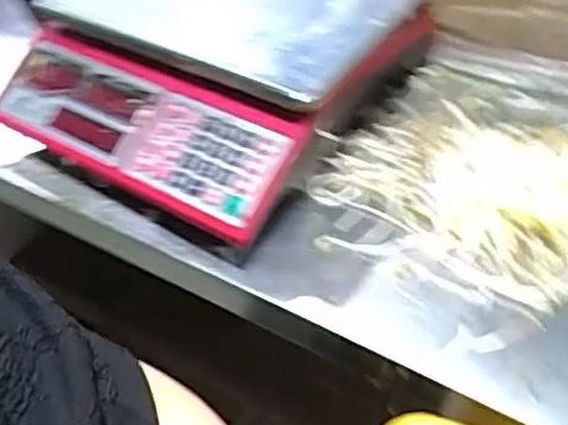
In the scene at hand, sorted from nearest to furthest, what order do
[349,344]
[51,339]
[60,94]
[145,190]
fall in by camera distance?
[51,339], [349,344], [145,190], [60,94]

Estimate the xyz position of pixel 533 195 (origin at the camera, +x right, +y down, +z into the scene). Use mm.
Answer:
(190, -13, 543)

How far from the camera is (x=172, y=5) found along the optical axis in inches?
27.17

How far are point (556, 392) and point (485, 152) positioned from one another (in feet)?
0.705

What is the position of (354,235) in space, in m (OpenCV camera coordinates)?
(0.056, 0.018, 0.564)

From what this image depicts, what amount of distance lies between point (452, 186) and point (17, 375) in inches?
17.18

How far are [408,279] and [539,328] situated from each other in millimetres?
95

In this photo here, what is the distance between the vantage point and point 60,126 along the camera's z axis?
2.014 ft

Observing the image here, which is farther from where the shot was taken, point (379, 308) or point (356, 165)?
point (356, 165)

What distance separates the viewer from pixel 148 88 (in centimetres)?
59.5

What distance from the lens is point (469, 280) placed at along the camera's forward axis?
52.4 centimetres

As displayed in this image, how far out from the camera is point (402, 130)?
25.51 inches

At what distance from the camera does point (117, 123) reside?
59.1 centimetres

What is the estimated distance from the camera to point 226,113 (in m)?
0.557

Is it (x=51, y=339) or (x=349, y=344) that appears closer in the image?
(x=51, y=339)

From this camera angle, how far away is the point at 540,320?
49.7cm

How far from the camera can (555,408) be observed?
1.485ft

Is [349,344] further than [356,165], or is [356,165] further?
[356,165]

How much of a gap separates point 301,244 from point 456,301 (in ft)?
0.417

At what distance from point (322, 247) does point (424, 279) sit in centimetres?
8.3

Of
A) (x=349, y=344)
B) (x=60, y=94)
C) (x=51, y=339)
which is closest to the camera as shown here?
(x=51, y=339)

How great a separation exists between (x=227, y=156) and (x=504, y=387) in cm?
25.7

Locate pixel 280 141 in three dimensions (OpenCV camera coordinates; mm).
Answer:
(-3, -54, 534)
